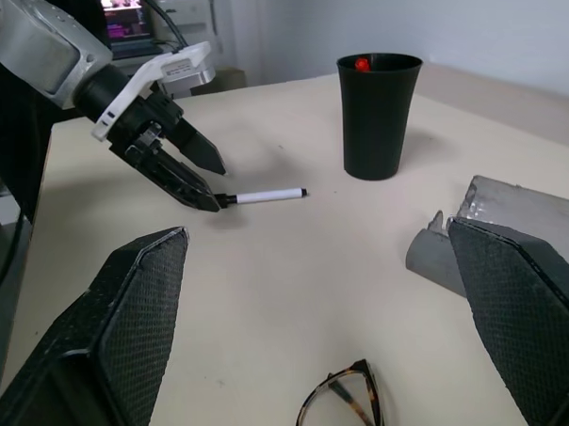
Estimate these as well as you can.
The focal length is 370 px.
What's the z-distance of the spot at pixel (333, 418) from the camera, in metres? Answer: 0.191 metres
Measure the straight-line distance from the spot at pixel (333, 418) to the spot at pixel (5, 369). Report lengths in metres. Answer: 0.200 metres
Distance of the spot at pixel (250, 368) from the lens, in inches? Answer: 8.6 inches
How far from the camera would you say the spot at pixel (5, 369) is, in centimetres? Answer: 22.5 centimetres
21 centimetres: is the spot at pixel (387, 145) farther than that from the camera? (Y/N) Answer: Y
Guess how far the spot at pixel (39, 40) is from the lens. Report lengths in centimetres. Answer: 27.0 centimetres
